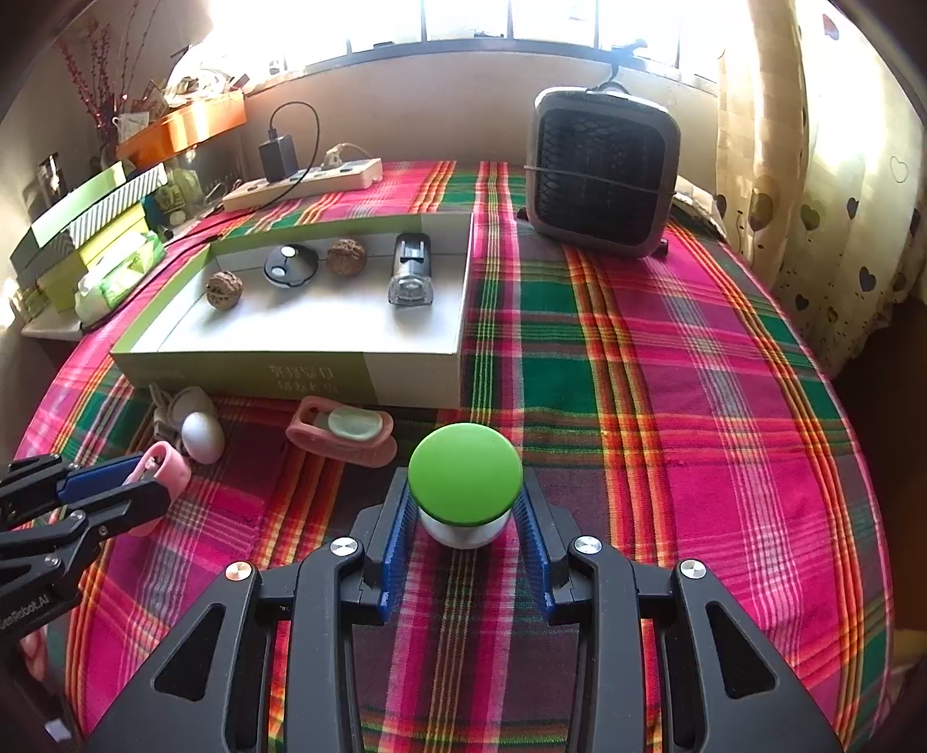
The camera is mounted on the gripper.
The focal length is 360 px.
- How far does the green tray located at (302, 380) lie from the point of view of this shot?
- It's about 6.0 inches away.
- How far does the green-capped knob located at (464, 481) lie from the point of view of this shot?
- It's about 3.9 inches away.
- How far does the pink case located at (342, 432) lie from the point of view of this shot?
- It's about 5.2 inches away.
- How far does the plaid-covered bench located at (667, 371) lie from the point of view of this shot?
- It's about 6.9 inches away.
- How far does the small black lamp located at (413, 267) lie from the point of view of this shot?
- It's about 8.1 inches away.
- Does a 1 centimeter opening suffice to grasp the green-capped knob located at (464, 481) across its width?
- no
